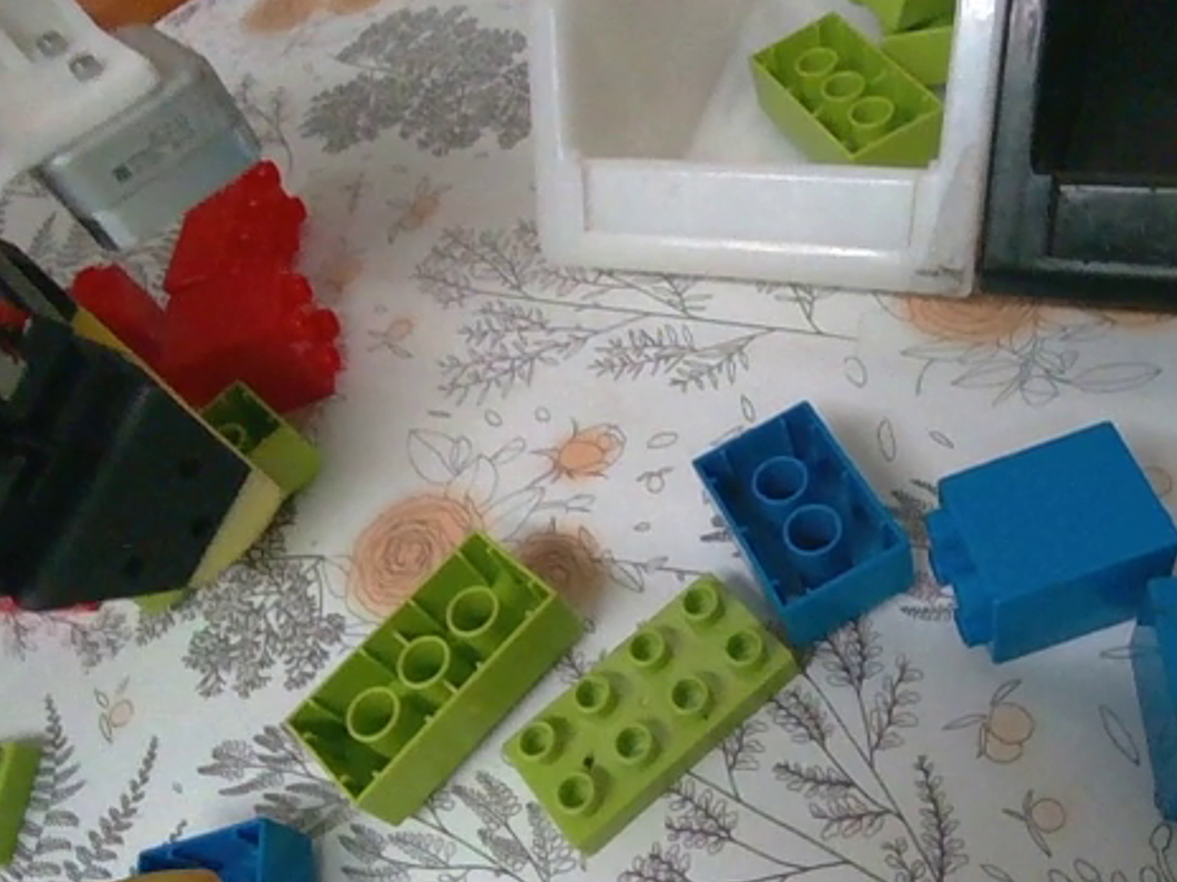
Which way should the camera pan to bring the blue brick located at x=1051, y=533 to the middle of the frame: right or left? right
Excluding the object nearer the right edge of the view, which one remains, the lime green lego located at x=607, y=748 or the blue lego located at x=820, y=541? the lime green lego
